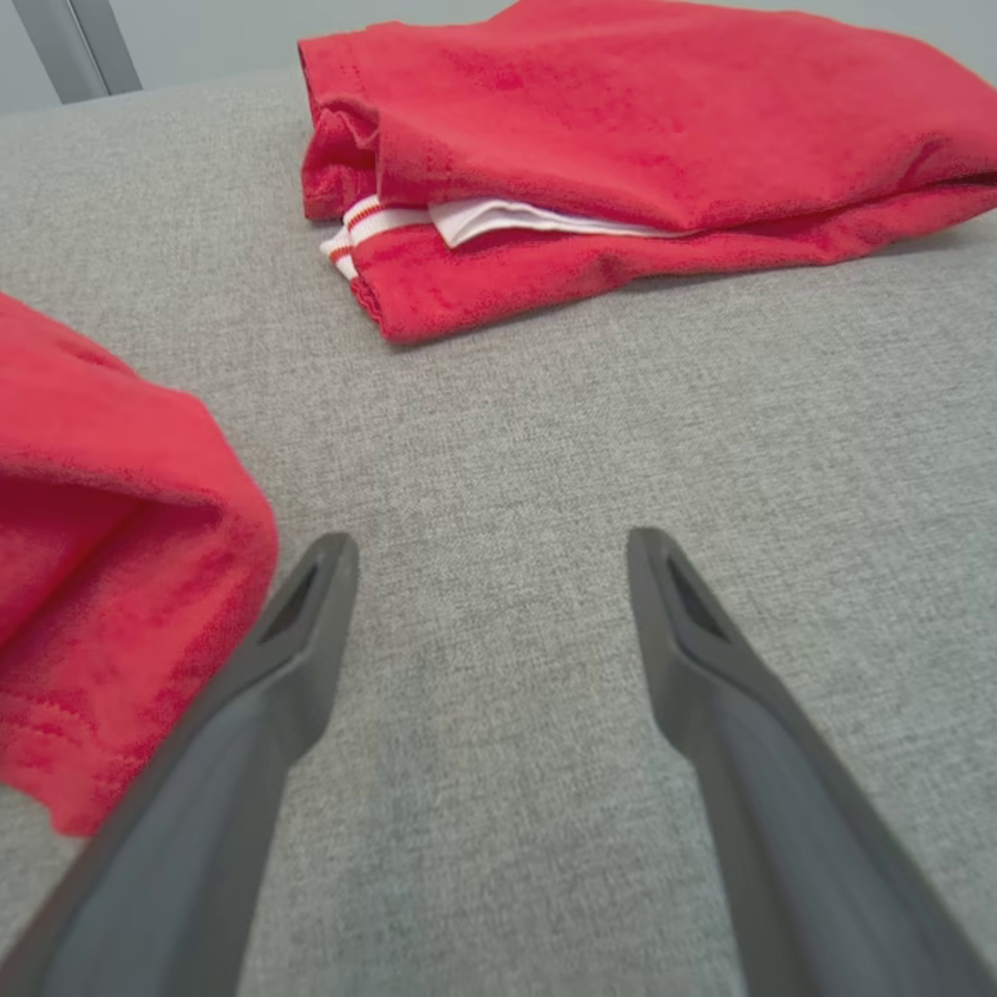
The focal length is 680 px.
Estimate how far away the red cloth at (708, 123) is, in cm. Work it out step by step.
Actual size ≈ 20.4 cm
Edge pixels: (305, 200), (973, 74)
Size in the image = √((973 − 305)² + (200 − 74)²) = 680 px
Distance from the camera = focal length × actual size / size in the image = 680 × 20.4 / 680 = 20.4 cm
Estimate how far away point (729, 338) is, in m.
0.176
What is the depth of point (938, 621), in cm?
13.1
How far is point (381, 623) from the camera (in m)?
0.132
